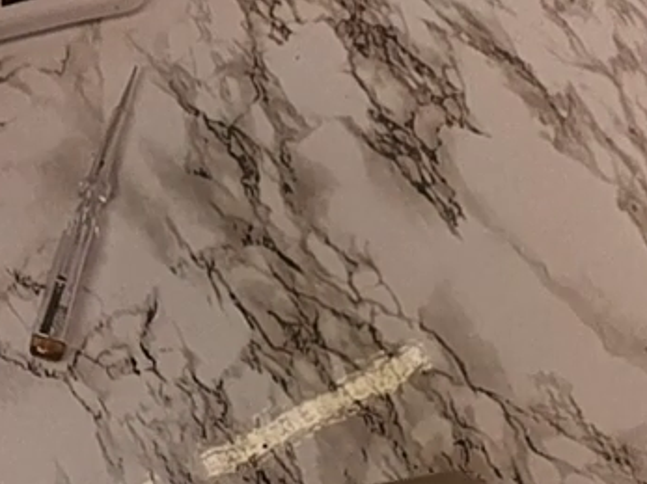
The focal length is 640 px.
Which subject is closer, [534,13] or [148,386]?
[148,386]

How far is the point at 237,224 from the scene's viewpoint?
0.863 ft

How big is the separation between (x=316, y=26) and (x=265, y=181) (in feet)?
0.297

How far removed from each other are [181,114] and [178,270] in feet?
0.235

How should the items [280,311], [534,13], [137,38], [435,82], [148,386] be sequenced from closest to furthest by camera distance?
[148,386]
[280,311]
[137,38]
[435,82]
[534,13]

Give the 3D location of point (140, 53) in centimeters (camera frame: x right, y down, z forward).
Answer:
(-8.4, -8.8, 28.2)

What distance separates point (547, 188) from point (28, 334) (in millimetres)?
244

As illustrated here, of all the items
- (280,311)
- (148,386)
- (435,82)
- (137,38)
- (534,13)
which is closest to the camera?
(148,386)

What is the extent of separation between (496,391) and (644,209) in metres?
0.139

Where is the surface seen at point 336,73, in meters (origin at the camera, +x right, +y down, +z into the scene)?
(0.006, -0.080, 0.300)

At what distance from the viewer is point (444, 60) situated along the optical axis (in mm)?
318

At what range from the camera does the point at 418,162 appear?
29.2cm

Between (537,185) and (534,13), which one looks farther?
(534,13)

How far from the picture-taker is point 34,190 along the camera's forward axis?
249mm

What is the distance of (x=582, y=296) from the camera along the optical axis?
0.288 m

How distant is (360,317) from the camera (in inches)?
10.27

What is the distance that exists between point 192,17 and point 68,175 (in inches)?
3.93

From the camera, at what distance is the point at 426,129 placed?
0.984ft

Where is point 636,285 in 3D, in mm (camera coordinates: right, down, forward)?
(158, 20, 298)

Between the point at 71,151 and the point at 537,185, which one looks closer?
the point at 71,151

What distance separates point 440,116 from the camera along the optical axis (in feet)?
0.999

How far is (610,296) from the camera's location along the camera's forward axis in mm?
292
